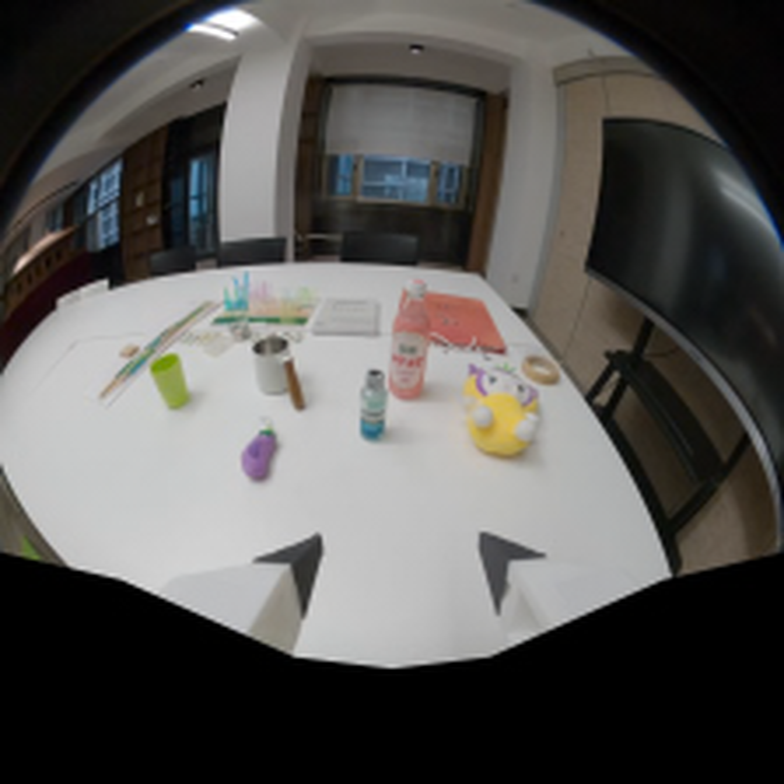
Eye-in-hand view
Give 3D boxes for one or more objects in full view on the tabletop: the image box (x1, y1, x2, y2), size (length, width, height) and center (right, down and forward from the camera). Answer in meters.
purple eggplant toy: [242, 427, 276, 480], [0.085, 0.038, 0.032], [-0.196, 0.091, 0.421] m
small blue bottle: [360, 371, 388, 441], [0.035, 0.025, 0.116], [-0.027, 0.027, 0.458] m

